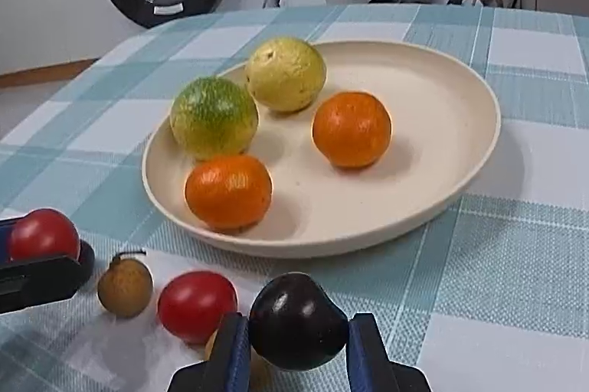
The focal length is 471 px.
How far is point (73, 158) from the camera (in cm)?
33.2
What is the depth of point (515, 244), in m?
0.19
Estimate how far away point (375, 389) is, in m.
0.09
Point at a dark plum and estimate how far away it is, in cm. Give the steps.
Position in the image: (298, 322)
Edges: (260, 292), (329, 361)
Apparent size = √((329 − 260)² + (361 − 292)²) = 98 px
Real size ≈ 2.5 cm
Depth = focal length × real size / apparent size = 471 × 2.5 / 98 = 12.0 cm
